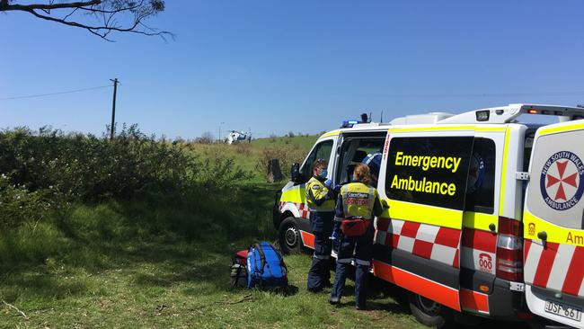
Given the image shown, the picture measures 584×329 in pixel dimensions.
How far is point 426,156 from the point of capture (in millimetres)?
4703

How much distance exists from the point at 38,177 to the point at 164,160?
9.52 ft

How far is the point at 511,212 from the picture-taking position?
3736 mm

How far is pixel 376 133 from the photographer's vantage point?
581 cm

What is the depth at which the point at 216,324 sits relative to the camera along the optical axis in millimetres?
4816

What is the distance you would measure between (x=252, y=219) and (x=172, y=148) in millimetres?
3059

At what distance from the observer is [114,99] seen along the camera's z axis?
40.1 m

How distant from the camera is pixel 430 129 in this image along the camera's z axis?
4711 mm

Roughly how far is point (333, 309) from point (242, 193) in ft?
27.2

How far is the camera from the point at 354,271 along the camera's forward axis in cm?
682

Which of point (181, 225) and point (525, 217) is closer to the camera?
point (525, 217)

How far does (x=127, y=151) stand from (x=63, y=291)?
19.4 ft

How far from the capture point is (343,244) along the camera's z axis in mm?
5457

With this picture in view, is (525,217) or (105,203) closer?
(525,217)

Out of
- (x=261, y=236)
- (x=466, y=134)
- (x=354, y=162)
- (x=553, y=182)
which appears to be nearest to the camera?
(x=553, y=182)

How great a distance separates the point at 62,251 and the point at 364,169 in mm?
5251

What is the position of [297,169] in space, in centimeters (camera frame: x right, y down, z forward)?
(10, 8, 731)

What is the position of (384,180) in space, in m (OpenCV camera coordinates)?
(1.10, 0.19, 5.24)

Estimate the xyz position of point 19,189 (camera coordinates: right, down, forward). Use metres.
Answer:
(-5.19, 0.47, 8.41)

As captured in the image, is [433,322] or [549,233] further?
[433,322]

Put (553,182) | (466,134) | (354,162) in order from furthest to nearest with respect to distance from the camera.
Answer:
(354,162) → (466,134) → (553,182)

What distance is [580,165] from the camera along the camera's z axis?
3281 millimetres

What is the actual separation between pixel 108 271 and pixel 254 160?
63.9 feet
